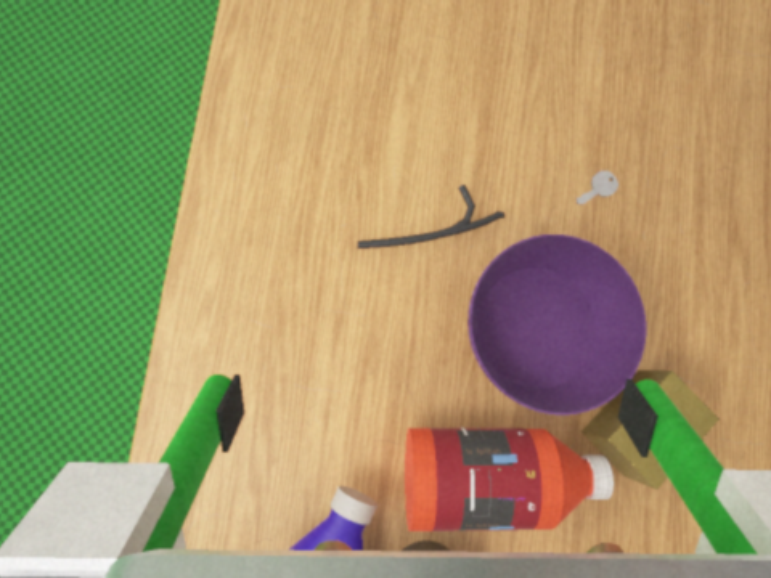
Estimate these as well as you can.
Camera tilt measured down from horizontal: 81°
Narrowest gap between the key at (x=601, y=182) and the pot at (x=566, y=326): 0.06 metres
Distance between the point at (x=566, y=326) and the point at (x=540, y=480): 0.13 metres
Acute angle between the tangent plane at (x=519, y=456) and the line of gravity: 56°
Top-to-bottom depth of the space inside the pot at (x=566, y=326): 0.05 metres
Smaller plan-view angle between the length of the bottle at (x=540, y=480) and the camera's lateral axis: 1°
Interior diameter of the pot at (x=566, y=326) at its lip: 0.13 metres
